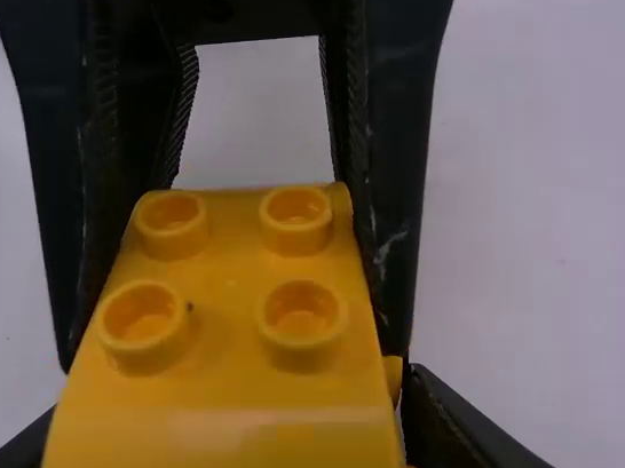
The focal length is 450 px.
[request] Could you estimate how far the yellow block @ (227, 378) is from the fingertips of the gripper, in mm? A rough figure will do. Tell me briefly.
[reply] I'd put it at 50 millimetres.
